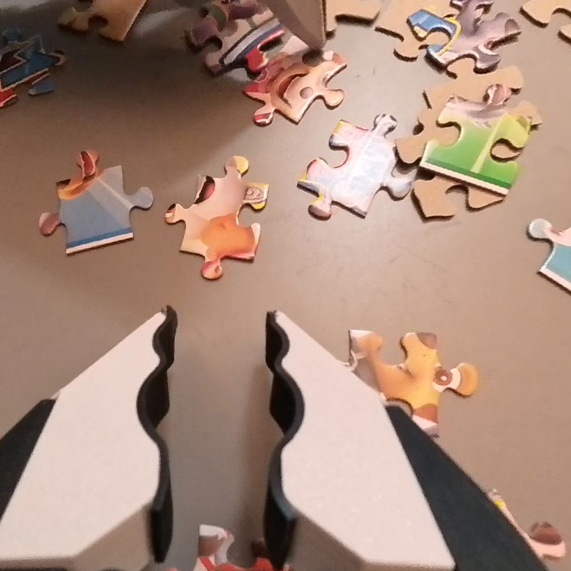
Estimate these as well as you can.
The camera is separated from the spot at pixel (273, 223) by 8 inches.
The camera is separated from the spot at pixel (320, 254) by 7 inches.
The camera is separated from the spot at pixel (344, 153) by 8 inches.
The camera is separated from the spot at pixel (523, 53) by 9 inches.
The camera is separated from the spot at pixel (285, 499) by 3 inches.
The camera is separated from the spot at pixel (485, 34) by 9 inches.
